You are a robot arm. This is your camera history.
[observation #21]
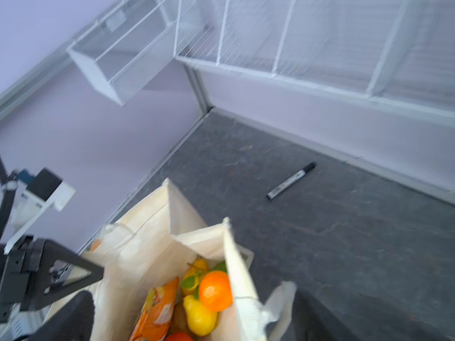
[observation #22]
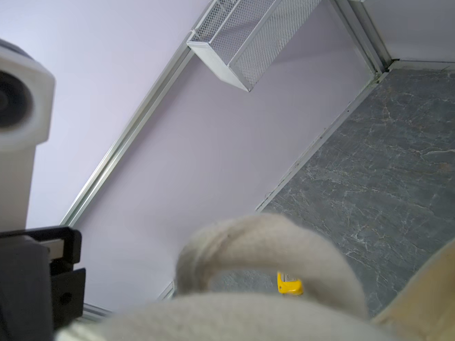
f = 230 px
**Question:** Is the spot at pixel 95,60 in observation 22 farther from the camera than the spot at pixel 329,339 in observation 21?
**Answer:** Yes.

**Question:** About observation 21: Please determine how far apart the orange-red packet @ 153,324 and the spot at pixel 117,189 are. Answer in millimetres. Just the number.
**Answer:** 473

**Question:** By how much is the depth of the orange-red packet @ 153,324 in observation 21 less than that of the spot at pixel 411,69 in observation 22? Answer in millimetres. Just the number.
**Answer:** 206

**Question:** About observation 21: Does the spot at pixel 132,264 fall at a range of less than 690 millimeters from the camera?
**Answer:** Yes.

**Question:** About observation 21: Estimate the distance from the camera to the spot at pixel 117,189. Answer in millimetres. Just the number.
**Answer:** 714

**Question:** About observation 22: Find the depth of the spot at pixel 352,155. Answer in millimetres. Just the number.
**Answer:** 542

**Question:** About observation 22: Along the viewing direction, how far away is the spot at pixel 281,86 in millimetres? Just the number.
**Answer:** 592

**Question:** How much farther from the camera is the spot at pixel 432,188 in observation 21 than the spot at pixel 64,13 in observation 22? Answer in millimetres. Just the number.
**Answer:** 124

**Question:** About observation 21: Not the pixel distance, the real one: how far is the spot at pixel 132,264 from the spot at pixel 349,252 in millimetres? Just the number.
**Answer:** 400

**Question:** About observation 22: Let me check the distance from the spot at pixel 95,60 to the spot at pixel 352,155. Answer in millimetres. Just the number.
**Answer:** 571

